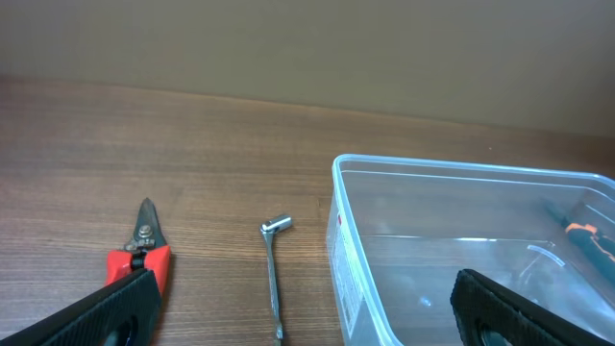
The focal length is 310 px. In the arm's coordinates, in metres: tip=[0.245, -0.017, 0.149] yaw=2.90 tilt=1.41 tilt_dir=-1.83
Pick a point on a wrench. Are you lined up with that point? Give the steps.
Wrench: at (281, 222)
Spot straight below the gripper: below the picture
Error right in the picture ≈ -0.006 m
Error up in the picture ≈ 0.180 m
Picture right, in the arm's axes = (cos(yaw), sin(yaw)) = (cos(2.90), sin(2.90)) = (-0.971, 0.239)
Picture up, in the arm's axes = (-sin(yaw), cos(yaw)) = (-0.239, -0.971)
Move = error right · picture right + error up · picture up = -0.006 · (-0.971, 0.239) + 0.180 · (-0.239, -0.971) = (-0.037, -0.176) m
Target = tip + move = (0.245, -0.017) + (-0.037, -0.176) = (0.208, -0.193) m
Distance to move = √((-0.037)² + (-0.176)²) = 0.180 m
Lined up (within 0.02 m)? 0.180 ≥ 0.02, so no
